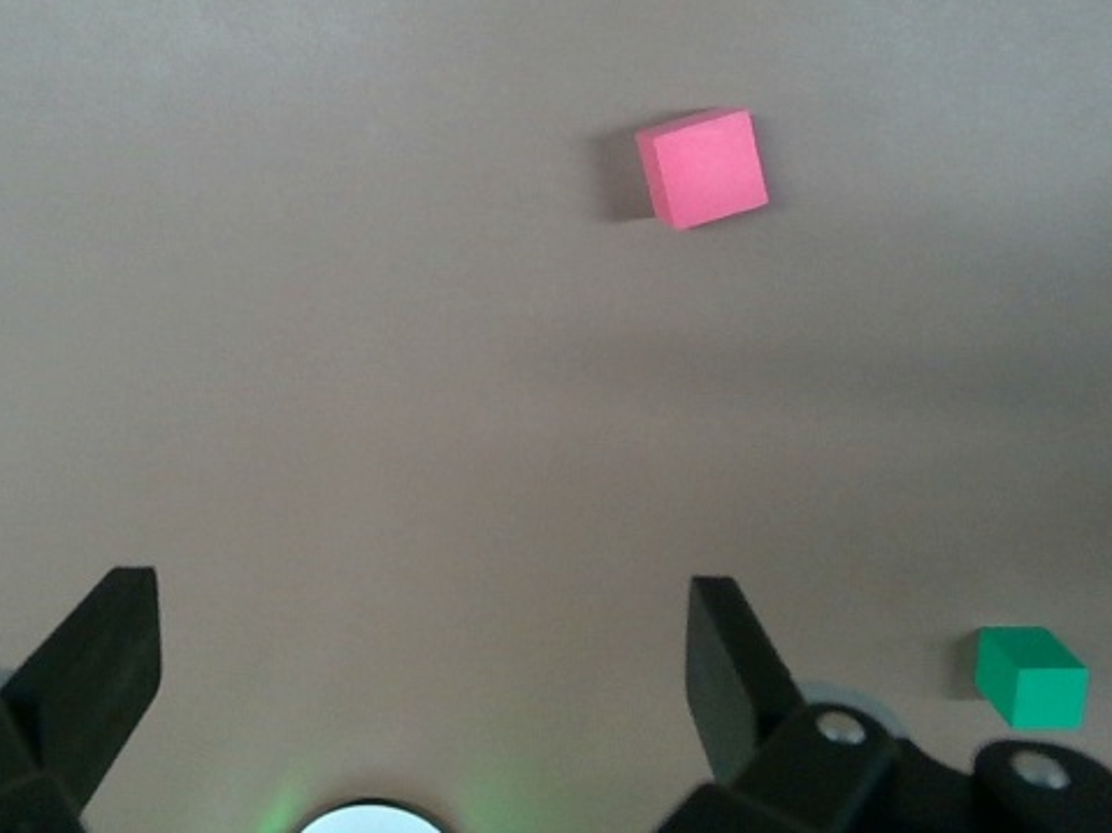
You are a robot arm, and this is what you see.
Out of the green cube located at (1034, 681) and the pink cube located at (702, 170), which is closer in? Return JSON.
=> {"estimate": "pink cube"}
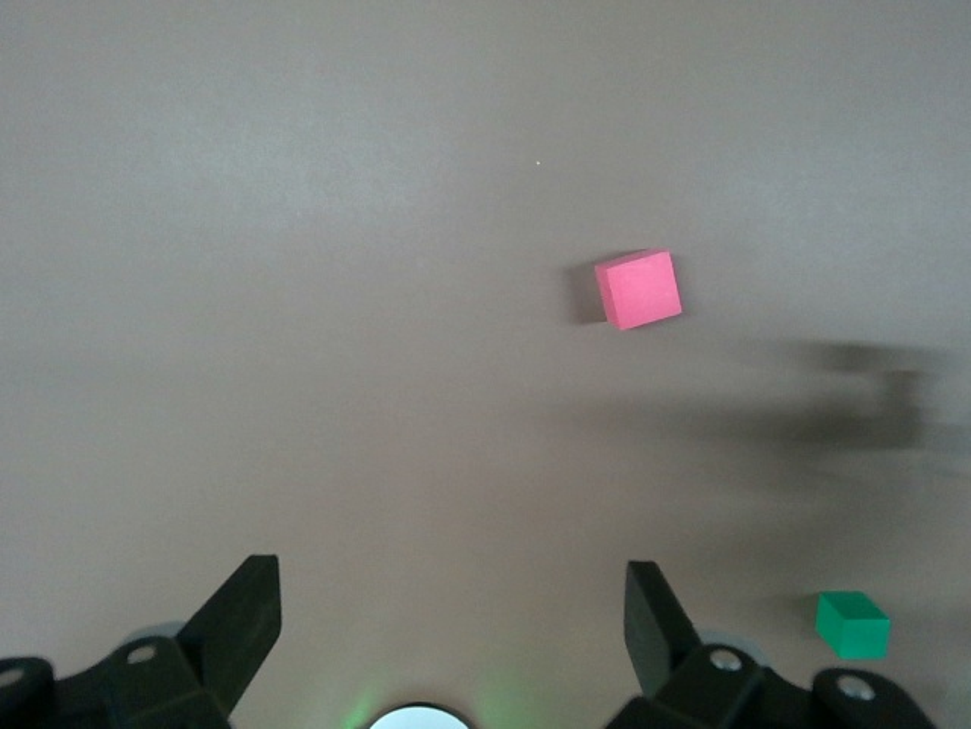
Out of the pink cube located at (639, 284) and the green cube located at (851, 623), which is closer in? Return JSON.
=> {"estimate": "pink cube"}
